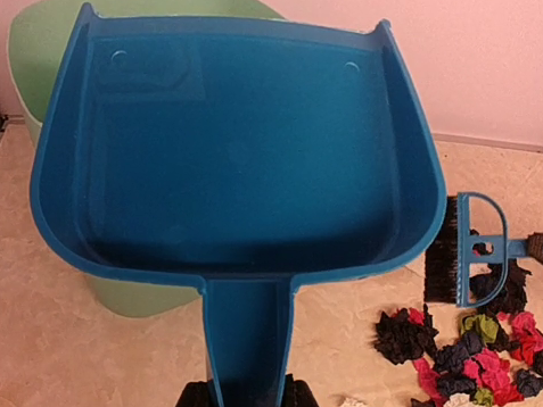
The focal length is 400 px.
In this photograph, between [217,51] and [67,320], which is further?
[67,320]

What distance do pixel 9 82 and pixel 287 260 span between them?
0.580m

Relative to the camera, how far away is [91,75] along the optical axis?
115mm

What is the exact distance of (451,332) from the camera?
1.467 feet

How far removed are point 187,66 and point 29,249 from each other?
38.6 centimetres

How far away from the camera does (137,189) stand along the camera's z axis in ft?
0.357

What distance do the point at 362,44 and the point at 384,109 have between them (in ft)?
0.090

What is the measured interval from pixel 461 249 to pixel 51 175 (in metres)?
0.344

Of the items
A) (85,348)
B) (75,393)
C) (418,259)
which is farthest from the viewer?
(418,259)

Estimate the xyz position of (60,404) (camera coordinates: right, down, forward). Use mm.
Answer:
(-193, 190, 307)

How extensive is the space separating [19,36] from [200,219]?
0.257m

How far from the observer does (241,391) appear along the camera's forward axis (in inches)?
3.13

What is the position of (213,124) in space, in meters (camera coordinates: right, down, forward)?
(-0.017, -0.024, 0.118)

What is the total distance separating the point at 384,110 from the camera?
0.131m

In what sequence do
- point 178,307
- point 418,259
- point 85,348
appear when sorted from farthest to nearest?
point 418,259 → point 178,307 → point 85,348

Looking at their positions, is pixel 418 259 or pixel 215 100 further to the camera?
pixel 418 259

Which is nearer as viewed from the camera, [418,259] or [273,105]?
[273,105]

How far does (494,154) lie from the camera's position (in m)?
0.727

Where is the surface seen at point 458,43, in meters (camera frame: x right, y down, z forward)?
(0.311, -0.259, 0.579)

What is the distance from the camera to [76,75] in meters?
0.109

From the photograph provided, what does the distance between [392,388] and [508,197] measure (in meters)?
0.447

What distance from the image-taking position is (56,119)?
0.097 metres

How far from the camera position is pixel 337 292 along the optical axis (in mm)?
454
